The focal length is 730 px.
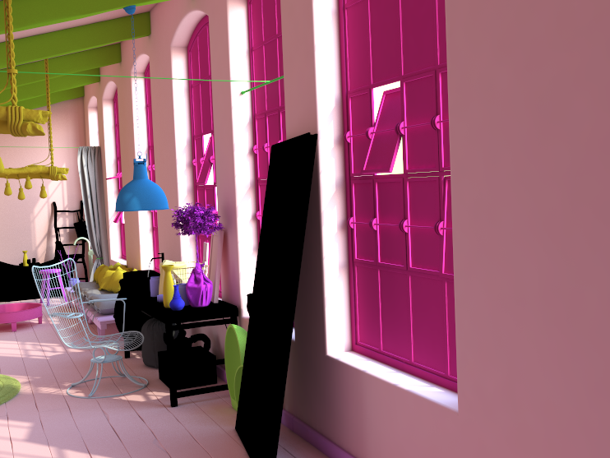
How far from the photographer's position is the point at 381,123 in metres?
4.61

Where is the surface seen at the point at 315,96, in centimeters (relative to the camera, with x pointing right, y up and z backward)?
(7, 90, -493)

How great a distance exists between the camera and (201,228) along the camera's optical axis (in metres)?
6.59

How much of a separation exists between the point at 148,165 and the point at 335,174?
20.2 feet

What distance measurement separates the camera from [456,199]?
3540 millimetres

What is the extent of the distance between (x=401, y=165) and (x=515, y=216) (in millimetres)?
8799

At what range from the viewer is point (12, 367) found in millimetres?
8134

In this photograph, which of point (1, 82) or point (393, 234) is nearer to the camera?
point (393, 234)

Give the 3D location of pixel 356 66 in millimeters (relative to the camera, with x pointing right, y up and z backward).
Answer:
(342, 1082, -4825)

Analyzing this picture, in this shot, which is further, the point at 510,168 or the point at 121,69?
the point at 121,69

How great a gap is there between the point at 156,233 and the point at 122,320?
2.21 m

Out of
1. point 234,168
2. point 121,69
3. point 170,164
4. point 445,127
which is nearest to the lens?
point 445,127

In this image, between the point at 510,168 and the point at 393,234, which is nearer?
the point at 510,168

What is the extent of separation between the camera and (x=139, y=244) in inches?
418

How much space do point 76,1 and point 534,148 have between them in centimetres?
524

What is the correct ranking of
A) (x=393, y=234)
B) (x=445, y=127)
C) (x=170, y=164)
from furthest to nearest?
(x=170, y=164), (x=393, y=234), (x=445, y=127)

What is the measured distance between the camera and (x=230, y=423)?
5843mm

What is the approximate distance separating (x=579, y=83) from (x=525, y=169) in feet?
1.47

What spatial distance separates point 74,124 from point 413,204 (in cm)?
1193

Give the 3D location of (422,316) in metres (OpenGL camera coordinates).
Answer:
(0.69, -0.51, -4.28)

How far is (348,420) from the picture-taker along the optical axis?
476cm

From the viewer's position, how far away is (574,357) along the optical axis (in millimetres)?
2896

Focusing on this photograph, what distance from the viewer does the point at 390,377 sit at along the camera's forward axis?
4.35 metres
